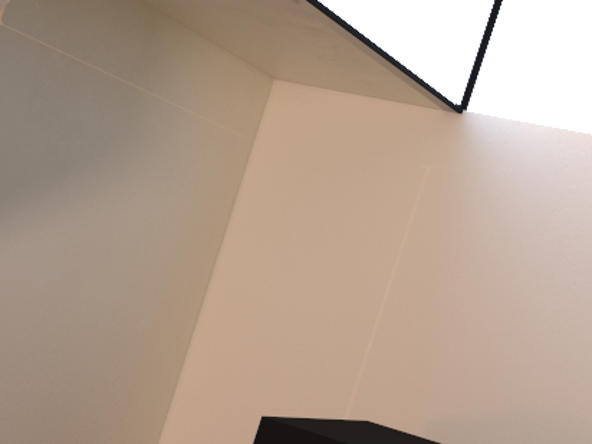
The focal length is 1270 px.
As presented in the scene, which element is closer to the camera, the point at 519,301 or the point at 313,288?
the point at 519,301

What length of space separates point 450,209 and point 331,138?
0.57 metres

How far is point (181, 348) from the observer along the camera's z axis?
5.01 m

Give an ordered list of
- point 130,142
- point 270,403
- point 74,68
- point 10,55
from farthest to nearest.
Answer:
point 270,403 > point 130,142 > point 74,68 > point 10,55

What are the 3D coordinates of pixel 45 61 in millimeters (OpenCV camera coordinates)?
(-754, -479, 3922)

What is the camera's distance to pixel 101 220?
4348mm

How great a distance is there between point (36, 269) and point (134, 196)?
519 mm

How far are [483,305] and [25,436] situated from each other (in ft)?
5.49

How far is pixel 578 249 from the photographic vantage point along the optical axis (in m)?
4.45

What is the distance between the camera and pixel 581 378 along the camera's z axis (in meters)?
4.36

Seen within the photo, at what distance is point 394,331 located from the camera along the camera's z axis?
185 inches

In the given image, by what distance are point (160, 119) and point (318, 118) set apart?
75 centimetres

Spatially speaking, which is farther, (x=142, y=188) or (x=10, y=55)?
(x=142, y=188)

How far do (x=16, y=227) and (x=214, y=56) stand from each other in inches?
44.0

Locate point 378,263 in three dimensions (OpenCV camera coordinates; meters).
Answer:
(0.31, 0.16, 4.77)

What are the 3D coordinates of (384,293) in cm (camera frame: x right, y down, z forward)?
(33, 27, 474)

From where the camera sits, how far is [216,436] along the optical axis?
4.94m

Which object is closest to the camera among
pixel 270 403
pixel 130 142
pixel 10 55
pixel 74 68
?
pixel 10 55

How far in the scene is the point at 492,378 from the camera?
450 cm

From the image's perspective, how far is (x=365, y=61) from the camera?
4.24 meters

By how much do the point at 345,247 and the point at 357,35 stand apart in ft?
3.82

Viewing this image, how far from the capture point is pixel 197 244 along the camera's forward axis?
16.1 feet
